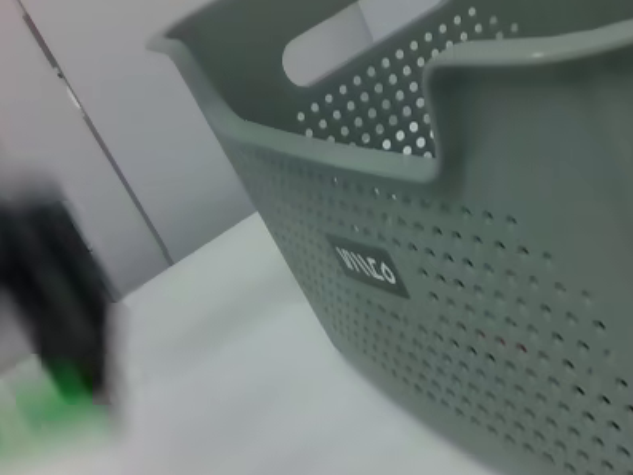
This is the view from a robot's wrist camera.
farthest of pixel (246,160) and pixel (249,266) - Pixel (249,266).
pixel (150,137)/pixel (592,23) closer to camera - Pixel (592,23).
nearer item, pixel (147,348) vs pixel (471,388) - Pixel (471,388).
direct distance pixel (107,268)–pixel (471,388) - 53.9 centimeters.
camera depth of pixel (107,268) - 84.1 centimeters.
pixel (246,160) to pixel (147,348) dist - 25.8 centimeters.
